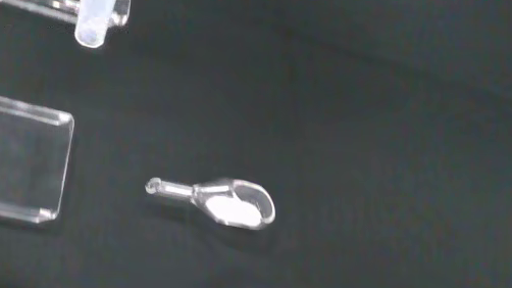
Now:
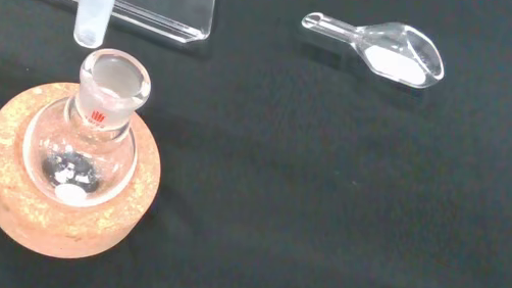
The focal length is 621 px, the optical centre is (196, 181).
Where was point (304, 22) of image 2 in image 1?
[147, 188]
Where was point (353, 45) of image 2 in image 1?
[192, 201]
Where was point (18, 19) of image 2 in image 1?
out of view
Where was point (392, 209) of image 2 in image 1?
out of view
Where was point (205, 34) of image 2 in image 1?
[54, 213]
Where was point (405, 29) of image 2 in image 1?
[235, 183]
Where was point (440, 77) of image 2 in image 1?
[271, 219]
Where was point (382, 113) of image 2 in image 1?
[224, 256]
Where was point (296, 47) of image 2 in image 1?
[143, 209]
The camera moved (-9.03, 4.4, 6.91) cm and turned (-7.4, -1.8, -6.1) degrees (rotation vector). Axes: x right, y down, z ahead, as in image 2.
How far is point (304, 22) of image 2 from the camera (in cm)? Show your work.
In image 1: (147, 188)
Lens distortion: small
Without the rotation = (147, 188) rotated by (7.4, 1.8, 6.1) degrees = (170, 103)
Shift in x = 170 − 304 = -134 px
Pixels from centre = 170 − 196 = -26 px
Depth = (focal length × move right − pixels from centre × move ahead) ÷ shift = (621 × (-9.03) − (-26) × 6.91) ÷ (-134) = (-5607.63 − (-179.66)) ÷ (-134) = -5427.97 ÷ (-134) = 40.5 cm
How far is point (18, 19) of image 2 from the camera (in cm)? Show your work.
In image 1: out of view, so can't triangulate
Estimated depth ≈ 33.6 cm
